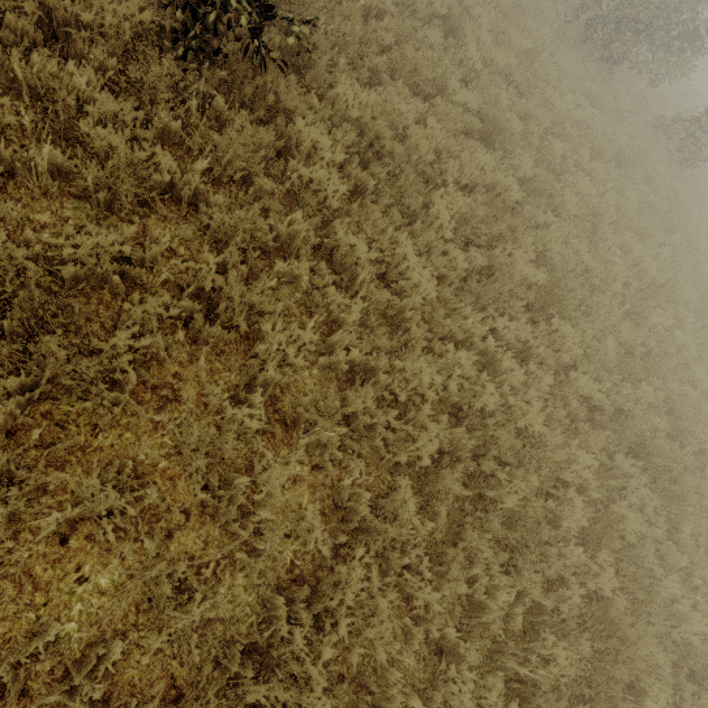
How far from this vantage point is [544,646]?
451cm

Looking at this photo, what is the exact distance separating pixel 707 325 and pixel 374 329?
39.9ft

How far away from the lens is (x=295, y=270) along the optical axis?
429 cm

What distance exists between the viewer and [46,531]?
252 cm

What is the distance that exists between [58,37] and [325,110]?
2.76 m

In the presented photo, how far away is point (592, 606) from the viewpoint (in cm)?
491

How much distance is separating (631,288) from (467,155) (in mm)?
4792

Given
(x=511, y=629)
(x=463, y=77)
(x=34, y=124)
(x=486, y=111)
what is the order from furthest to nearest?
(x=463, y=77) → (x=486, y=111) → (x=511, y=629) → (x=34, y=124)

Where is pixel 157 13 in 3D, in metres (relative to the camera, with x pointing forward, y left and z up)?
(4.14, 1.99, 3.45)

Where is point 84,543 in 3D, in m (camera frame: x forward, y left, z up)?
(2.90, 1.78, -1.25)

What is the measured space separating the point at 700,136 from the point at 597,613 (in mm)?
18650

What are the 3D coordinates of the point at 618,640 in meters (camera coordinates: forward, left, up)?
(4.67, -2.94, -3.17)

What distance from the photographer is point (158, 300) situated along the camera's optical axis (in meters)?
3.44

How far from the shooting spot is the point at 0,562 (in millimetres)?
2663

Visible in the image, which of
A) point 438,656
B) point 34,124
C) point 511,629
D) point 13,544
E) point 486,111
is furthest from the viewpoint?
point 486,111

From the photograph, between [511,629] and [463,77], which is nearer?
[511,629]

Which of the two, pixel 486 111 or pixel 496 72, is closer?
pixel 486 111

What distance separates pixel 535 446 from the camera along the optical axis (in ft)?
17.1

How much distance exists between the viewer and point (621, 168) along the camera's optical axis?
1160cm

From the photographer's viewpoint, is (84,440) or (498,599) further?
(498,599)

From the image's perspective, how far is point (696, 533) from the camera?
271 inches

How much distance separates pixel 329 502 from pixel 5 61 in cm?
479

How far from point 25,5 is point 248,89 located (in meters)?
1.88
